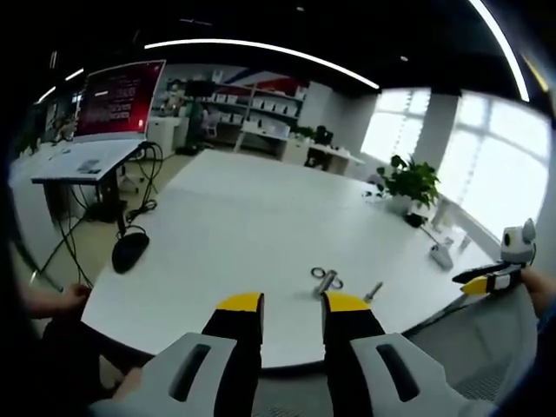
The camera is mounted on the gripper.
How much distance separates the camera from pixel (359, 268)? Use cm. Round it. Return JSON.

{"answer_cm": 45}

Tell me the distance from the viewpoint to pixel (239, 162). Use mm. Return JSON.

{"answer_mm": 991}

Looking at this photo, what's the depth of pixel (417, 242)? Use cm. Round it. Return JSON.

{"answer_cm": 70}

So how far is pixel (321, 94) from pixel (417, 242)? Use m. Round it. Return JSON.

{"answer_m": 5.92}

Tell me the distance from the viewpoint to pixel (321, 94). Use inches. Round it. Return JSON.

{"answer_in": 199}

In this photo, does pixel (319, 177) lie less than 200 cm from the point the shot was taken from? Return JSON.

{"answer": true}

